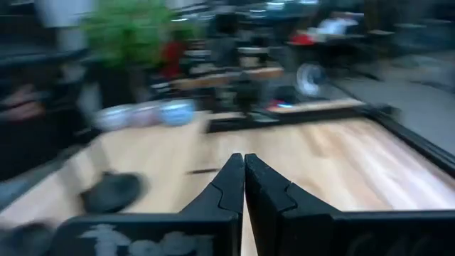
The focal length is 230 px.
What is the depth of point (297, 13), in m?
3.621
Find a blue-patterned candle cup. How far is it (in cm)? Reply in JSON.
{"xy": [178, 109], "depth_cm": 43.0}
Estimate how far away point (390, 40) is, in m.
4.133
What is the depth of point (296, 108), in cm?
81.9
